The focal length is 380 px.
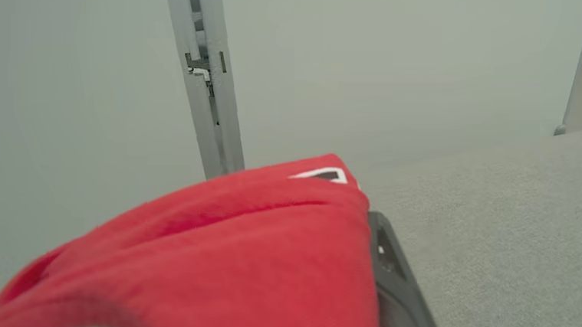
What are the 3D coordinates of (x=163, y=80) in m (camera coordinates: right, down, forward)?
(-0.207, -0.137, 0.665)

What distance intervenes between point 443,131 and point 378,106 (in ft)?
0.655

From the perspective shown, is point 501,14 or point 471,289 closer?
point 471,289

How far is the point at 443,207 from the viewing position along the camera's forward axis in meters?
0.386

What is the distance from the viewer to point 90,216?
711 millimetres

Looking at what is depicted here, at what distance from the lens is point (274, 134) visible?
0.754 meters

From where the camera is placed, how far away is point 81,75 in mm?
629

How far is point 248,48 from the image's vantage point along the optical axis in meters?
0.682

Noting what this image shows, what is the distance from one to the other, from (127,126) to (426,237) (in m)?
0.538

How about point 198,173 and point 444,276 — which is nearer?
point 444,276

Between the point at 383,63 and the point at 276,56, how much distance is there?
0.723ft

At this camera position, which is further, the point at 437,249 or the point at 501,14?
the point at 501,14

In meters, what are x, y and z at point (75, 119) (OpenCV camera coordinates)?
(-0.339, -0.068, 0.649)

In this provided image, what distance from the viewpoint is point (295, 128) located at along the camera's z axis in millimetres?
761

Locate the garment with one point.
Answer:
(221,261)

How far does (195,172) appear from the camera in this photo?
0.738 meters

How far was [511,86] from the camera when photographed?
881 mm

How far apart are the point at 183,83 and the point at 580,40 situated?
0.965 metres
